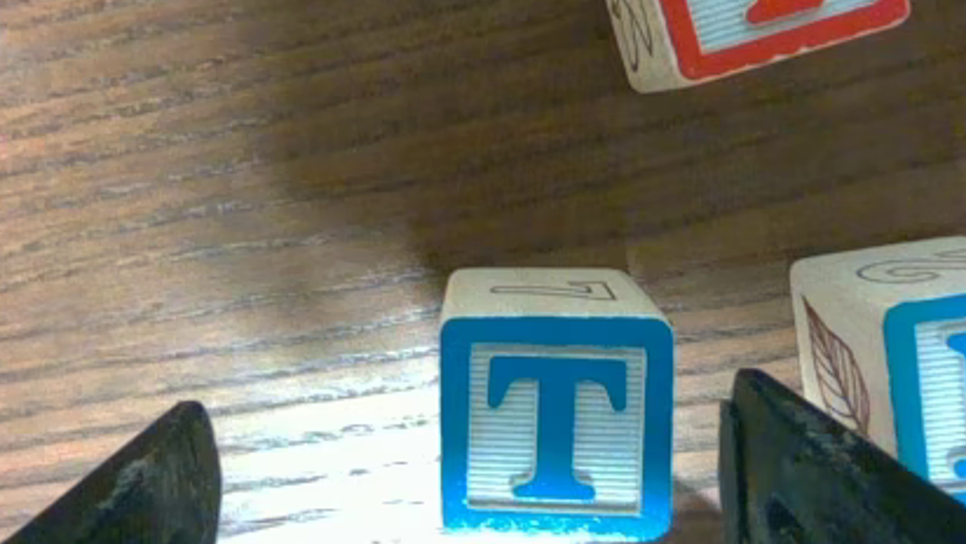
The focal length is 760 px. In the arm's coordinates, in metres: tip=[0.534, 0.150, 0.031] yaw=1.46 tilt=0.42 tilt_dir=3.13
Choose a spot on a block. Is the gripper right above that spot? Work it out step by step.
Block: pixel (559, 343)
Where the gripper would land: (449, 448)
Offset right in the image ≈ 0.015 m
Offset up in the image ≈ 0.014 m
Image right, in the arm's axes = (cos(yaw), sin(yaw)) = (cos(1.46), sin(1.46)) = (0.111, 0.994)
Image up, in the arm's axes = (-sin(yaw), cos(yaw)) = (-0.994, 0.111)
Move = offset right × image right + offset up × image up = 0.015 × (0.111, 0.994) + 0.014 × (-0.994, 0.111) = (-0.012, 0.016) m
New position = tip + move = (0.534, 0.150) + (-0.012, 0.016) = (0.522, 0.166) m
Length of the move = √((-0.012)² + 0.016²) = 0.02000 m
Lined up (within 0.02 m)? 0.02000 ≥ 0.02, so no
